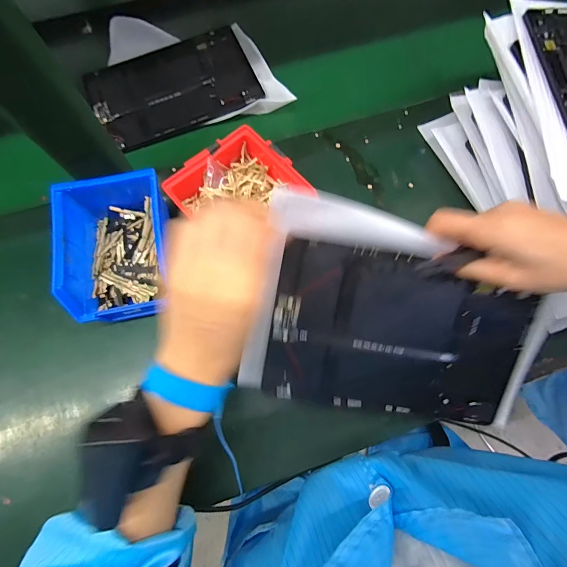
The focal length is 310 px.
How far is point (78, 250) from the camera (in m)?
0.303
